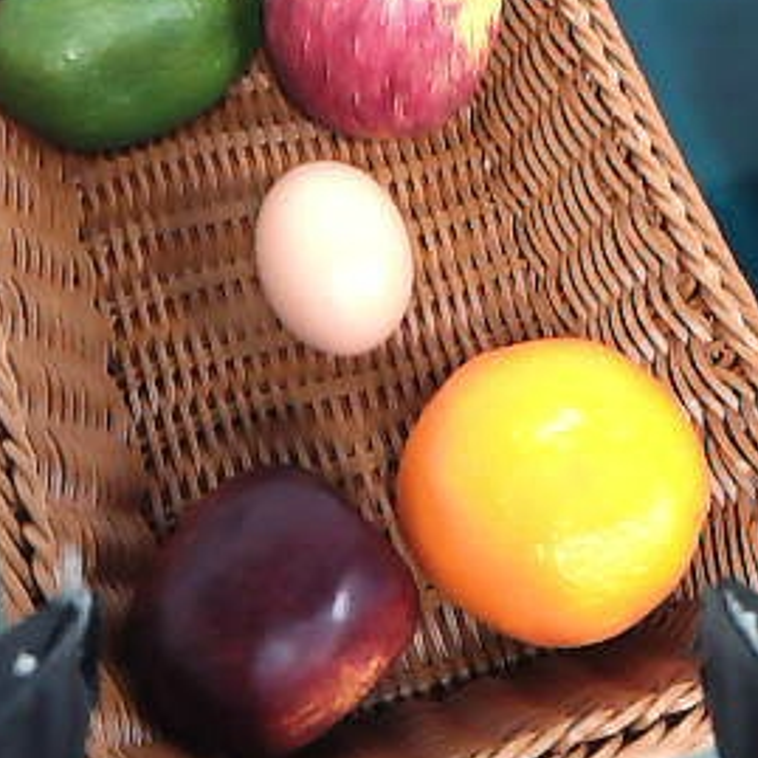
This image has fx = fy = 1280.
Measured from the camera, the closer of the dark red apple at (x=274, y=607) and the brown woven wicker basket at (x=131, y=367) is the dark red apple.
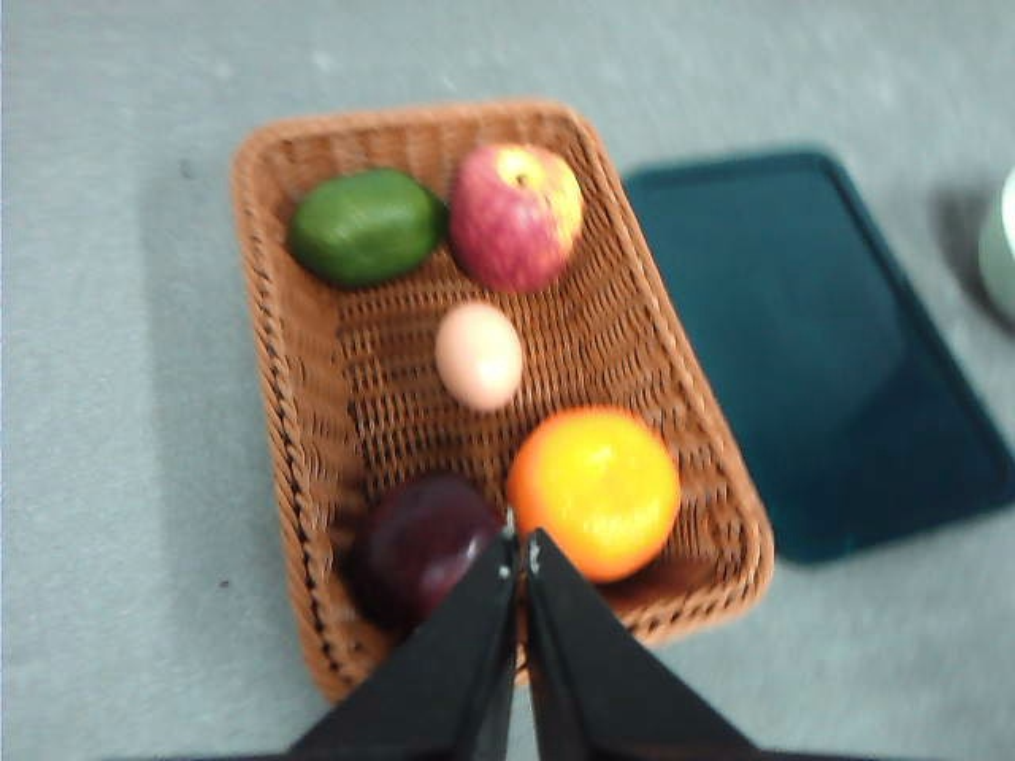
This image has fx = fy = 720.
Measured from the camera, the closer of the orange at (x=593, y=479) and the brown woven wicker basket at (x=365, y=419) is the orange.
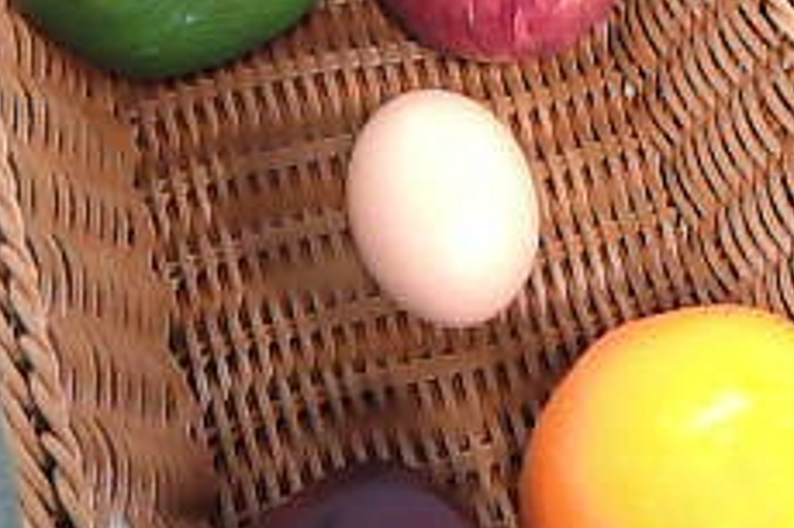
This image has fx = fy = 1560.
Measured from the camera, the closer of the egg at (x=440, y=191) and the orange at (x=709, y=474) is the orange.
